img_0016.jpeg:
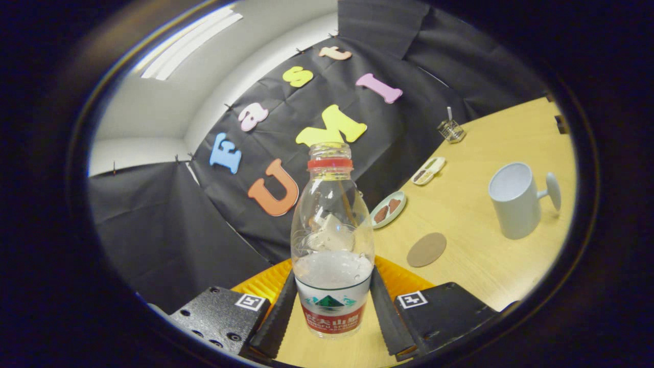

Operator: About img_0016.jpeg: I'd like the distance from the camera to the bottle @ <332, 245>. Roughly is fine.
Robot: 0.09 m
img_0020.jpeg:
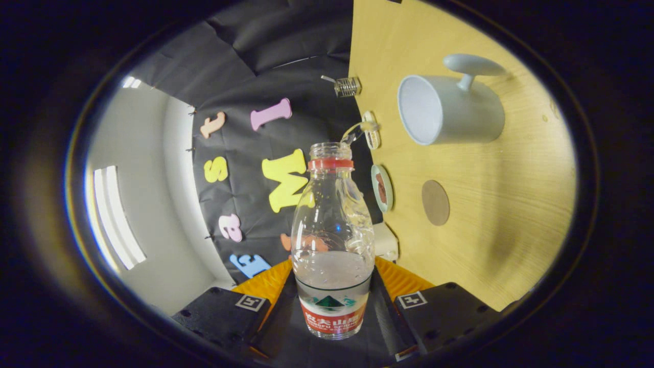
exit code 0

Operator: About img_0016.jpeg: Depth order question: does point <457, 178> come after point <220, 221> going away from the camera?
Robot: no
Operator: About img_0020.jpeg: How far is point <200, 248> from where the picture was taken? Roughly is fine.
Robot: 1.30 m
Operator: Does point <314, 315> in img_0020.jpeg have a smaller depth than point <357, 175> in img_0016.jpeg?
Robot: yes
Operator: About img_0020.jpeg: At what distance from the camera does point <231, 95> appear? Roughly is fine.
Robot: 0.90 m
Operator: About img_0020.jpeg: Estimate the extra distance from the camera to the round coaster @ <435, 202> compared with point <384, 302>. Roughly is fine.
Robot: 0.21 m
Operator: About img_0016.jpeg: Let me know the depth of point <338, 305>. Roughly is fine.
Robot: 0.09 m
